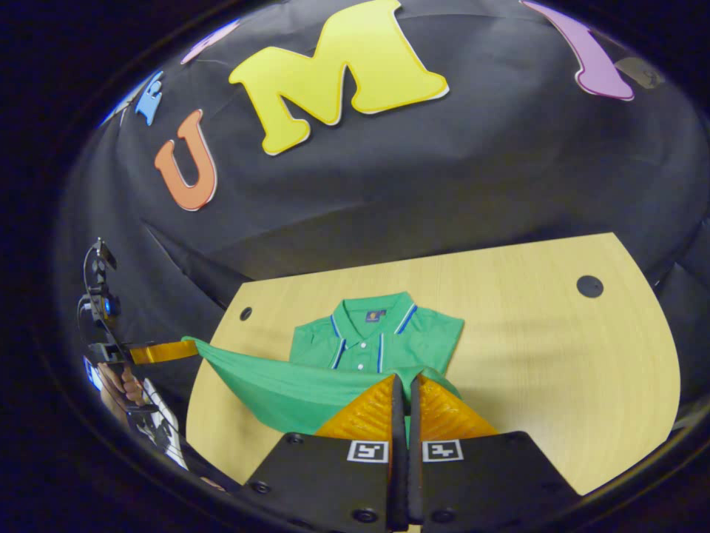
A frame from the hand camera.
[request] farther from camera: the spot at pixel (509,238) than the spot at pixel (531,426)?
[reply] Yes
[request] Is the spot at pixel (225,256) set back farther from the camera than the spot at pixel (352,173)?
[reply] Yes
[request] So how far is the spot at pixel (352,173) from the spot at pixel (225,256)?
[reply] Around 0.527 m
